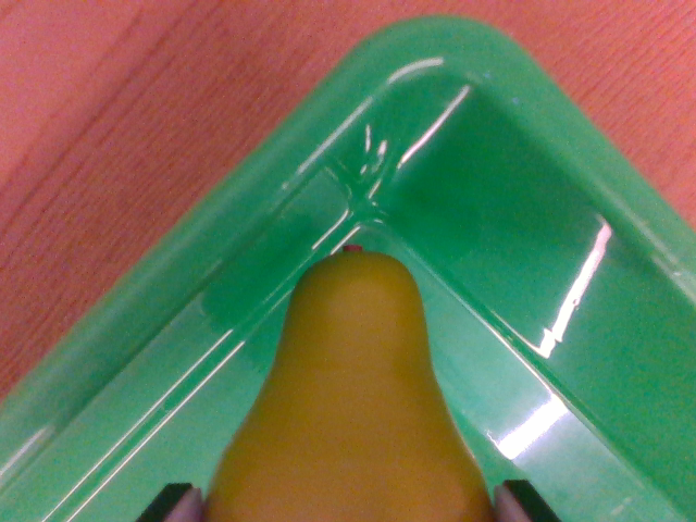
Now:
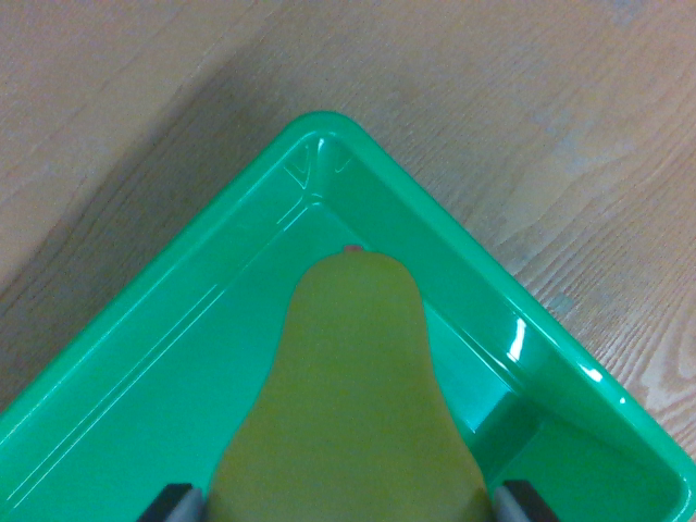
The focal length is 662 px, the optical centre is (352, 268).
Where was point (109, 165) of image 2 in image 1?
[12, 154]
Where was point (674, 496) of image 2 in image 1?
out of view
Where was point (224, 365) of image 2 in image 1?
hidden
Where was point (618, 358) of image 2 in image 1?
out of view
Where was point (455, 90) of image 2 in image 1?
[610, 26]
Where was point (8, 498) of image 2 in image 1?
out of view
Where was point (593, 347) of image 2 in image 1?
out of view
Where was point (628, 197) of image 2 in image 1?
out of view
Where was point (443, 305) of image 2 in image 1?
[591, 396]
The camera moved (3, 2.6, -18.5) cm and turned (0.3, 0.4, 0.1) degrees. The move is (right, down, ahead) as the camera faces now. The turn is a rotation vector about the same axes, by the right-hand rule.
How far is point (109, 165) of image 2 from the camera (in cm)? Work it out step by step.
In image 1: (12, 154)
Lens distortion: small
Without the rotation = (12, 154) rotated by (-0.3, -0.4, -0.1) degrees = (6, 158)
Parallax in x = 6 - 109 = -103 px
Pixels from centre = 6 - 352 = -346 px
Depth = (focal length * move right - pixels from centre * move ahead) / parallax = (662 * 3 - (-346) * (-18.5)) / (-103) = (1986 - 6401) / (-103) = -4415 / (-103) = 42.9 cm
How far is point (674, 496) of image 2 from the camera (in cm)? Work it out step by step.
In image 1: out of view, so can't triangulate
Depth by eye ≈ 35.9 cm
